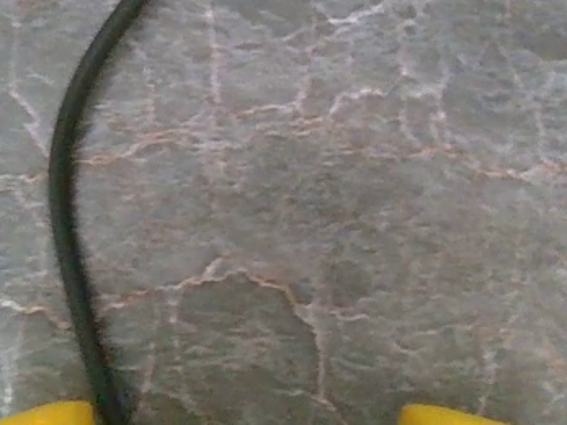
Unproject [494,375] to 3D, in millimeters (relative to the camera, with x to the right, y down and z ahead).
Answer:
(30, 23, 95)

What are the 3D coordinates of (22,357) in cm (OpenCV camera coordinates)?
(-4.0, 2.2, 9.5)

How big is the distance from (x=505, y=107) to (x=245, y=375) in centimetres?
5.5

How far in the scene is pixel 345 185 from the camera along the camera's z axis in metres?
0.095

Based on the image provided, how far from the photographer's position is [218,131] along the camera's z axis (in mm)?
95

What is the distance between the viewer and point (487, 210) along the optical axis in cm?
9.5

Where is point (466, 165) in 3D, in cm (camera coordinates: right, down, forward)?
(2.7, -0.7, 9.5)

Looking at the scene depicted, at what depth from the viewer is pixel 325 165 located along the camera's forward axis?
9.5 centimetres

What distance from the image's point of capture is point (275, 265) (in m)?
0.095

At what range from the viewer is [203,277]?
0.095 m

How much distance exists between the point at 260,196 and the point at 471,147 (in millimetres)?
32

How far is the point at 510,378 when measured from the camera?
9.5 centimetres

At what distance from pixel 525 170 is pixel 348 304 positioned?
0.106 feet

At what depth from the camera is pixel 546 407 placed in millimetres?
95

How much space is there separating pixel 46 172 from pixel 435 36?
2.44 inches

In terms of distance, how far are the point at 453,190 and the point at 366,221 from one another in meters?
0.013

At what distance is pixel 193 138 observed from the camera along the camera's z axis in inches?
3.75

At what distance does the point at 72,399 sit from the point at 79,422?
0.042 ft
